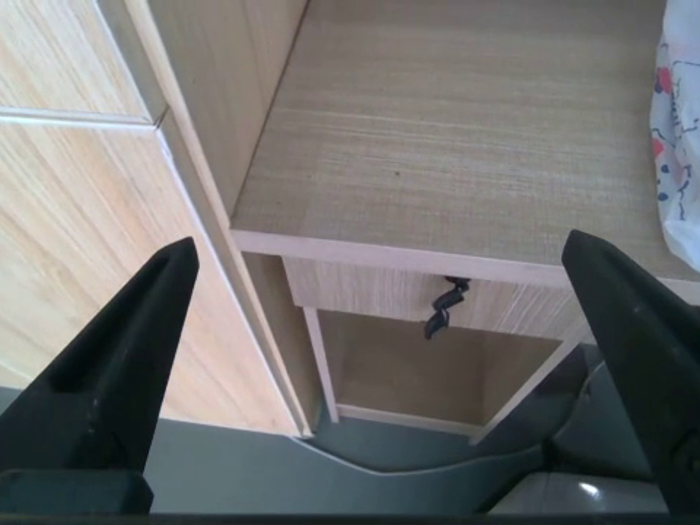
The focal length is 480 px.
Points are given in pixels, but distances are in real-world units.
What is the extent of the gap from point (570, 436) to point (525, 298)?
23.72 inches

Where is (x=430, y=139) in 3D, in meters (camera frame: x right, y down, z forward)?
(0.060, -0.091, 0.356)

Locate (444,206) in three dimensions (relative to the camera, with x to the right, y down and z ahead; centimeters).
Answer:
(6.3, -3.7, 32.2)

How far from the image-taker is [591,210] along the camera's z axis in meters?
0.321

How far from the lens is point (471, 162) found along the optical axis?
34.3 centimetres

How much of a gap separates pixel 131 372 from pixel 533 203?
0.960 ft

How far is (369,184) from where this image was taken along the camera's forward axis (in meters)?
0.332

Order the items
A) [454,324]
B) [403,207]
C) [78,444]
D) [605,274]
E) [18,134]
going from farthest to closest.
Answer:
[454,324]
[403,207]
[18,134]
[605,274]
[78,444]

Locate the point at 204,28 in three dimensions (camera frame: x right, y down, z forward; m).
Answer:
(-0.077, -0.124, 0.250)

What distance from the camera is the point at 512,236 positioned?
1.014 ft

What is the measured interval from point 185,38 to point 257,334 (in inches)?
10.69

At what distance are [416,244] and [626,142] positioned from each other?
0.600ft

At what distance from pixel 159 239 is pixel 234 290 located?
0.241 feet

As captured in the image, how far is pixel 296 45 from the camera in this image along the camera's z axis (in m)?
0.417

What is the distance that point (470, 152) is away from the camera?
1.145 feet

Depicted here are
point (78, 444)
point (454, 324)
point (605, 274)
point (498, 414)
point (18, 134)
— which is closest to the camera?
point (78, 444)

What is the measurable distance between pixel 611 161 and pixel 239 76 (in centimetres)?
26.4

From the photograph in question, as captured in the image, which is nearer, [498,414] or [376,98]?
[376,98]

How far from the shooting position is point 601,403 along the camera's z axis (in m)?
0.862

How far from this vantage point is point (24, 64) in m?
0.204

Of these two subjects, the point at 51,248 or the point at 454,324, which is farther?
the point at 454,324

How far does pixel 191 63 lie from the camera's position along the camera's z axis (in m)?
0.238

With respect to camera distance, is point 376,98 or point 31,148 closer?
point 31,148
